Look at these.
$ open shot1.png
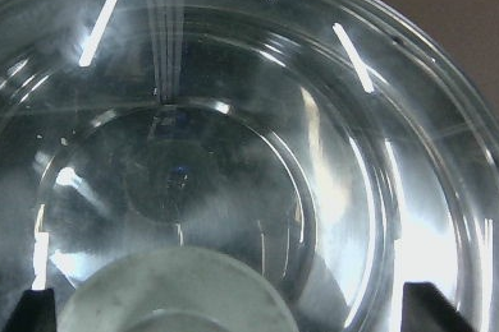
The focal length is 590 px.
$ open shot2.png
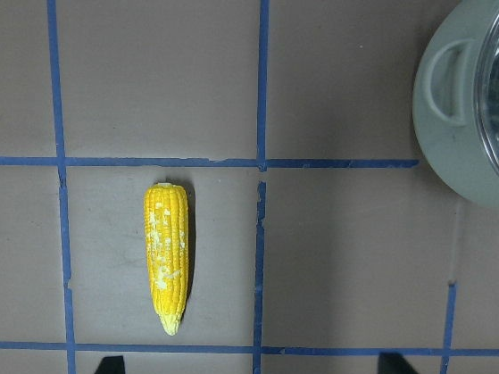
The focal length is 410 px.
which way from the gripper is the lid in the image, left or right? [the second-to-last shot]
left
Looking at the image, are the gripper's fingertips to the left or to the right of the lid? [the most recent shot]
left
